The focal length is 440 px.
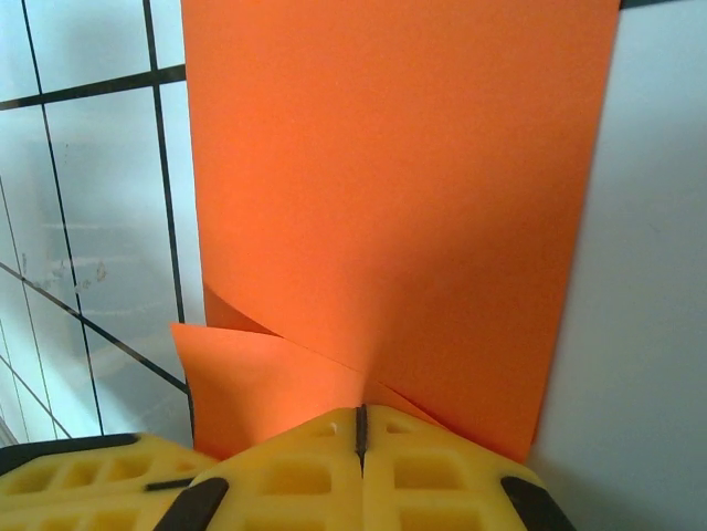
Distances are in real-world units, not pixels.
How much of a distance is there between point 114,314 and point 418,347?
0.150 meters

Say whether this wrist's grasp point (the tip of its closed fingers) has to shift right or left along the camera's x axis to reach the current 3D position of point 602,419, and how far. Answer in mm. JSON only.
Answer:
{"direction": "right", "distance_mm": 35}

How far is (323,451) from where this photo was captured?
71 mm

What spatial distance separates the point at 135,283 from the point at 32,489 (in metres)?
0.071

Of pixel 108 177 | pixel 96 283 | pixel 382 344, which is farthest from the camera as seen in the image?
pixel 96 283

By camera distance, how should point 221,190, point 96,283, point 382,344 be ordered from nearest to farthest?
point 382,344 → point 221,190 → point 96,283

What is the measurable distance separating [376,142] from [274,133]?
0.089 feet

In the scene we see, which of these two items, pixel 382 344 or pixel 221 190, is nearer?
pixel 382 344

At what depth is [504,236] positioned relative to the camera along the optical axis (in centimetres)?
6.7

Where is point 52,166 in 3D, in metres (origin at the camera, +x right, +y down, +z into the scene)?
(-0.134, -0.046, 0.193)

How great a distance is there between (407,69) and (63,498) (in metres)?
0.123

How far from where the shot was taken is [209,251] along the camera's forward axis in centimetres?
12.0

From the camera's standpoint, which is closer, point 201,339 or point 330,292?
point 330,292

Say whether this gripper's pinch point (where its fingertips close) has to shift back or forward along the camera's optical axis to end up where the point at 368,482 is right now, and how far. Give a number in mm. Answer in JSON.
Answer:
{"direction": "back", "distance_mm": 31}

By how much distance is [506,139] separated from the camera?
6.4 centimetres

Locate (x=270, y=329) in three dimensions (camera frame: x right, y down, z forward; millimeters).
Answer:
(-21, 15, 109)

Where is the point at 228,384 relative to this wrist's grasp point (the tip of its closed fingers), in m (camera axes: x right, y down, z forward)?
(-0.037, -0.002, 0.029)

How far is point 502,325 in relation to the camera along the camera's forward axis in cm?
7.0

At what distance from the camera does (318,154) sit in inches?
3.43

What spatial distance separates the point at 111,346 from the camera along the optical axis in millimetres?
193

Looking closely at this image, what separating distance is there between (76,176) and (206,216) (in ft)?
0.315

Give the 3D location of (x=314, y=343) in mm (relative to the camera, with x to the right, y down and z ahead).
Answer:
(-9, 17, 100)

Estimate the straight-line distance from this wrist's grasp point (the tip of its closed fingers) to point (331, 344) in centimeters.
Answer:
2.0

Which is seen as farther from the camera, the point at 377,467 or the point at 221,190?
the point at 221,190

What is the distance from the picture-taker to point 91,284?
193mm

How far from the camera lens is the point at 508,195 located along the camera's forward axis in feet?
0.214

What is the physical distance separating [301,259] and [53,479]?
0.296 ft
